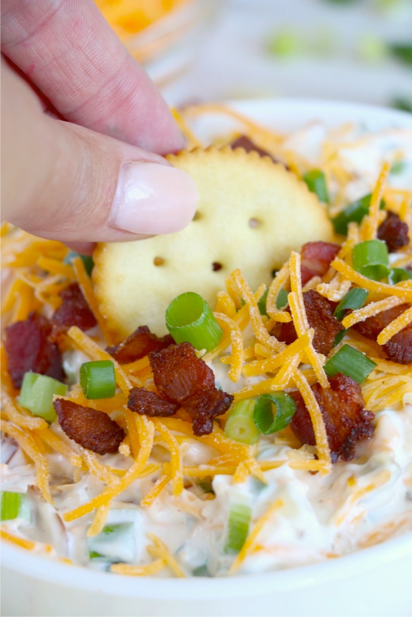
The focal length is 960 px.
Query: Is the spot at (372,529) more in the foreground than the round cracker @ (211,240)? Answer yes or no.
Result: yes
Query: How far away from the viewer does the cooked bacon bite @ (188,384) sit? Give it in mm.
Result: 164 mm, roughly.
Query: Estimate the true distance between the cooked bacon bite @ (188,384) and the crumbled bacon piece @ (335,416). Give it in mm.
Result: It comes to 25 mm.
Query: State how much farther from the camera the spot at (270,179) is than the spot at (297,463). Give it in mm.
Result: Roughly 42 mm.
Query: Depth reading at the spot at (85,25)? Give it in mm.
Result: It's about 183 mm away.
